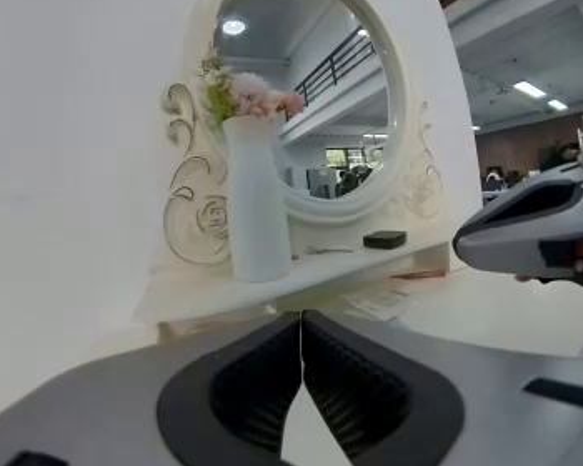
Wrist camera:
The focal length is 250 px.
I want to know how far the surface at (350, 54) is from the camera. It's about 50.2 centimeters away.
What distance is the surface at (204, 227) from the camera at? It's 38.8 centimeters away.
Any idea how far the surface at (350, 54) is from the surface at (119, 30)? Estimated: 50.2 centimeters.
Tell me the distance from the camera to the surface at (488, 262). It's roughly 12.9 centimeters from the lens.
